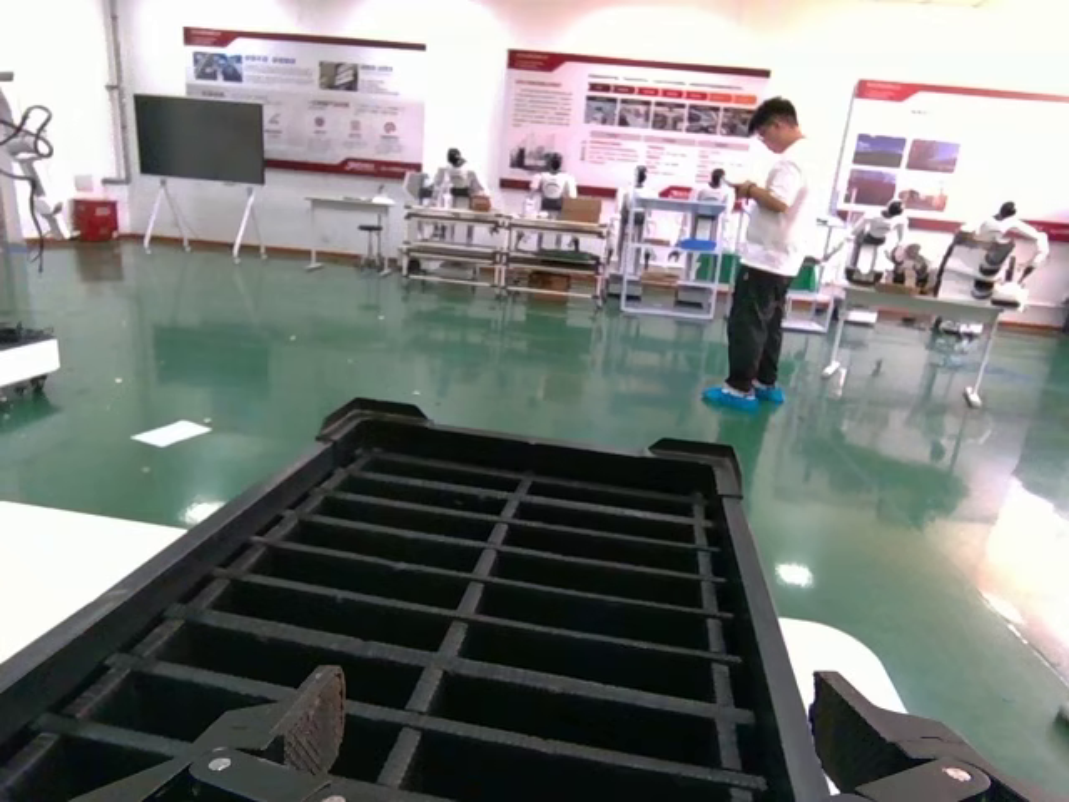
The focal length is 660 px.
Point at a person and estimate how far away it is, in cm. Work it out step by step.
Position in the image: (764, 253)
Endpoints: (745, 408), (789, 100)
Size in pixels = √((789 - 745)² + (408 - 100)²) = 311 px
Physical size ≈ 159.6 cm
Distance from the camera = focal length × physical size / size in pixels = 660 × 159.6 / 311 = 338.7 cm
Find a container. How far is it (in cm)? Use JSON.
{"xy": [503, 552], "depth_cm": 42.9}
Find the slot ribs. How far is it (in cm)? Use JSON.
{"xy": [577, 756], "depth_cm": 27.2}
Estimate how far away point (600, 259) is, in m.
5.90
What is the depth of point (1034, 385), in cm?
483.7
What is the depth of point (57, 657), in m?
0.28
